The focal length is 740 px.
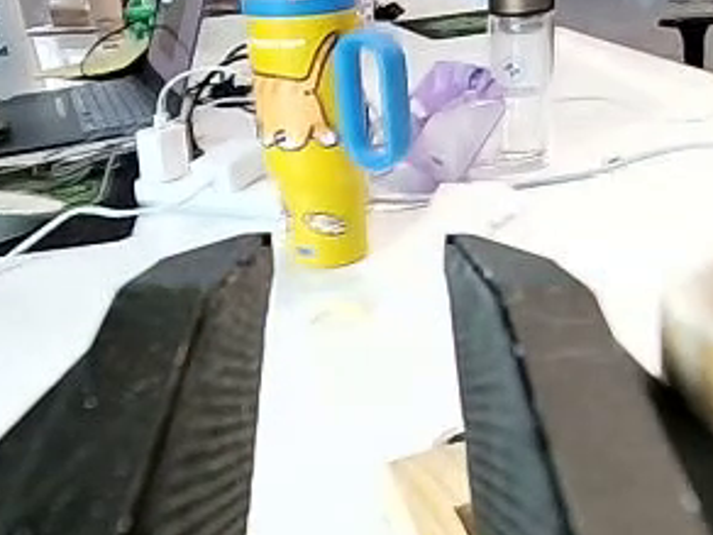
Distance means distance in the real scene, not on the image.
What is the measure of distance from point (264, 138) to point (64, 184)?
0.331 metres

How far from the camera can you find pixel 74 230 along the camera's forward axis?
0.684 m

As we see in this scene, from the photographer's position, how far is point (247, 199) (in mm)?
660

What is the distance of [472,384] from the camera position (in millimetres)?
89

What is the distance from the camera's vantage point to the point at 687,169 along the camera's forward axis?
69.2 cm

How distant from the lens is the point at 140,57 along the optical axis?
4.125 feet

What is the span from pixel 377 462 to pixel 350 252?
0.230 m

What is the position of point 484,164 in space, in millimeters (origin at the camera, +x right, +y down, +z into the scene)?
(130, -104, 741)

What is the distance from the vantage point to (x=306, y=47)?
0.498 meters

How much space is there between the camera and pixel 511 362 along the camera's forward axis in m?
0.070

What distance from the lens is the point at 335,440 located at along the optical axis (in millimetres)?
398

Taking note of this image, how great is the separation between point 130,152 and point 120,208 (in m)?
0.164

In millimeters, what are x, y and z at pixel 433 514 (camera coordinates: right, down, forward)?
(35, 111, 347)

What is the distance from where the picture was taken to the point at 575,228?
1.986ft

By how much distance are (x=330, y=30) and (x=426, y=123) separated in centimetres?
21.2

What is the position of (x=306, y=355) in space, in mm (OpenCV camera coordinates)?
(-32, 55, 470)

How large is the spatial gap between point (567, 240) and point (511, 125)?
187mm
